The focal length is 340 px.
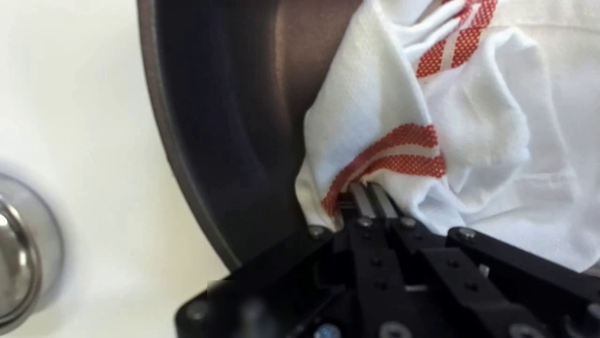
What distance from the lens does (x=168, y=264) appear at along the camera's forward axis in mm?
203

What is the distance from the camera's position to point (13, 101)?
190mm

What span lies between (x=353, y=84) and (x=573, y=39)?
0.363ft

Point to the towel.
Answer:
[468,126]

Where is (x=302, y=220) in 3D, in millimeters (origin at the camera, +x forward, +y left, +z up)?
(186, -1, -27)

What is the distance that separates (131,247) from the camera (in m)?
0.203

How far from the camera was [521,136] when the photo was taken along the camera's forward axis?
0.515ft

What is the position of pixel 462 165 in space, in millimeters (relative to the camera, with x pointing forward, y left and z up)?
(158, -75, 2)

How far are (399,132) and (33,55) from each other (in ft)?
0.640

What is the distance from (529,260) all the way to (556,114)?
97mm

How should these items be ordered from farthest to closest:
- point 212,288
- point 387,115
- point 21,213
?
1. point 21,213
2. point 387,115
3. point 212,288

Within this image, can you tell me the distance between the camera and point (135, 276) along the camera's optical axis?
20.7 centimetres

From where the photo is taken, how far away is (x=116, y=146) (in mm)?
191

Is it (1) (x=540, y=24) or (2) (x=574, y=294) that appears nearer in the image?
(2) (x=574, y=294)

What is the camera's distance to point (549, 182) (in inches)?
6.79

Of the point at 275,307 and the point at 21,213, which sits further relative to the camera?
the point at 21,213

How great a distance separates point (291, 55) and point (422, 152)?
8.2 centimetres

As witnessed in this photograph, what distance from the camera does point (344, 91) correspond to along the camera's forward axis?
0.486ft

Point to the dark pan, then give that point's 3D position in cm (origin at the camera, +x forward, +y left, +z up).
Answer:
[206, 131], at (15.4, 4.2, 1.7)
